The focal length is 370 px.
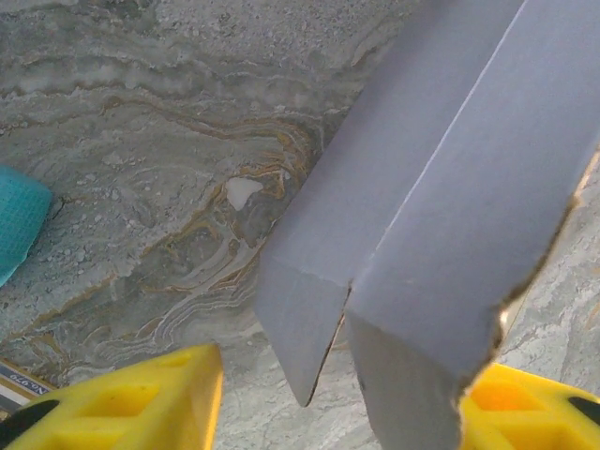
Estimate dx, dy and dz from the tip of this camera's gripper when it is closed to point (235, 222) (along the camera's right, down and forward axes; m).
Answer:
(-0.042, -0.037, 0.126)

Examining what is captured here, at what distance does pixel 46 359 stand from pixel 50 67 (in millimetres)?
166

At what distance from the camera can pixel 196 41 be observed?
0.737ft

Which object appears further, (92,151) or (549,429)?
(92,151)

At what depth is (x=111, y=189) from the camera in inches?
8.28

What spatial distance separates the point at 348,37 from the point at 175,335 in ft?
0.70

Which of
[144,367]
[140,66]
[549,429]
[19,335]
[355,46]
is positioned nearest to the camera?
[549,429]

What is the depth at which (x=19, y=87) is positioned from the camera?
0.21m

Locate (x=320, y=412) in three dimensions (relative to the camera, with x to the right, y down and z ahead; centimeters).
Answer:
(0.9, 11.1, 21.7)

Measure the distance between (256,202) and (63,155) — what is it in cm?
11.3

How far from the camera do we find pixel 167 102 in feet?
0.72

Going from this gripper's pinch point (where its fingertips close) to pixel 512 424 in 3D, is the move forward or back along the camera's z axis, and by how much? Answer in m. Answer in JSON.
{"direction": "back", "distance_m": 0.036}

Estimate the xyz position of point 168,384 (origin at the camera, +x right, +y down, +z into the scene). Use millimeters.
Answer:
(-26, 30, 70)

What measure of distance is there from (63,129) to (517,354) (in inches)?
12.28

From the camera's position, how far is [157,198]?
214 millimetres

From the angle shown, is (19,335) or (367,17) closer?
(19,335)

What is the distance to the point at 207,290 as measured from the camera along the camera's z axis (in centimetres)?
21.4

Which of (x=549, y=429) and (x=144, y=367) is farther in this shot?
(x=144, y=367)

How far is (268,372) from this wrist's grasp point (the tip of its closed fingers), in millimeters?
134

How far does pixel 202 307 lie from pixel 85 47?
0.552 feet

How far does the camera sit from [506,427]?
0.185ft

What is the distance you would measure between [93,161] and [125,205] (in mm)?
31

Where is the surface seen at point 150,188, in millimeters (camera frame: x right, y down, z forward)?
(-90, -21, 214)

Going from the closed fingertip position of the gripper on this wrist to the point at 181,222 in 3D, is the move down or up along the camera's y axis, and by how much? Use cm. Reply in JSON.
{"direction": "up", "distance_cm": 3.7}

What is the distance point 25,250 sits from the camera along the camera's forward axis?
18.4 centimetres

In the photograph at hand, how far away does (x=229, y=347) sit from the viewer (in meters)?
0.21

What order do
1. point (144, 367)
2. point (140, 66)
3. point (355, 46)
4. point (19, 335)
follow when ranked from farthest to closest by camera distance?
point (355, 46), point (140, 66), point (19, 335), point (144, 367)
